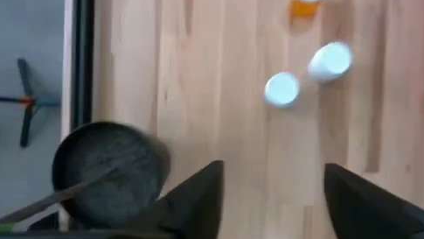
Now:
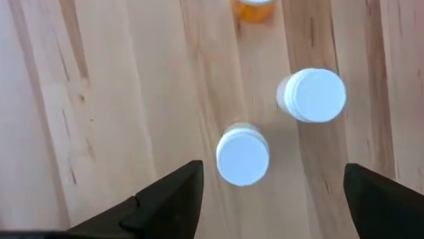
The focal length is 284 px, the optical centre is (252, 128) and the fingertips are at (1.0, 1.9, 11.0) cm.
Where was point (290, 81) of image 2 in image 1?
[319, 50]
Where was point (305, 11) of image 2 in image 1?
[336, 18]
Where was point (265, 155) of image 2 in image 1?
[297, 88]
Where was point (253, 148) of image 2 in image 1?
[290, 82]
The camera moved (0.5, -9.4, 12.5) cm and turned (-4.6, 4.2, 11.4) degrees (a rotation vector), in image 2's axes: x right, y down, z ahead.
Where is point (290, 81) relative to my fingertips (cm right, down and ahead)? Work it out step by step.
In image 1: (319, 50)
Lens distortion: small
With the camera's turn undone = (319, 50) rotated by (4.6, -4.2, -11.4) degrees = (280, 16)
Disparity in y = 16 - 81 = -65 px
Pixels from centre = 16 - 128 = -112 px
Depth = (focal length · move down - pixels from centre · move ahead) / disparity = (284 · (-9.4) - (-112) · 12.5) / (-65) = (-2669.6 - (-1400)) / (-65) = -1269.6 / (-65) = 19.5 cm
Right of the camera = (x - centre x) · depth / focal length = (290 - 252) · 19.5 / 284 = 2.6 cm
Down from the camera = (y - centre y) · depth / focal length = (81 - 128) · 19.5 / 284 = -3.2 cm
From the fingertips = (right, down, depth) - fingertips = (2.6, -3.2, 19.5) - (1.0, 1.9, 11.0) = (1.6, -5.1, 8.5) cm
Is that point where the fingertips would close? no
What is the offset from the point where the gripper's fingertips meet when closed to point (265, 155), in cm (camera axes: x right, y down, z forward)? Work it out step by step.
In image 1: (297, 88)
Lens distortion: small
With the camera's turn undone = (297, 88) rotated by (4.6, -4.2, -11.4) degrees = (265, 59)
Disparity in y = 59 - 155 = -96 px
Pixels from centre = 59 - 128 = -69 px
Depth = (focal length · move down - pixels from centre · move ahead) / disparity = (284 · (-9.4) - (-69) · 12.5) / (-96) = (-2669.6 - (-862.5)) / (-96) = -1807.1 / (-96) = 18.8 cm
Right of the camera = (x - centre x) · depth / focal length = (265 - 252) · 18.8 / 284 = 0.9 cm
Down from the camera = (y - centre y) · depth / focal length = (155 - 128) · 18.8 / 284 = 1.8 cm
From the fingertips = (right, down, depth) - fingertips = (0.9, 1.8, 18.8) - (1.0, 1.9, 11.0) = (-0.1, -0.1, 7.8) cm
Is that point where the fingertips would close? no
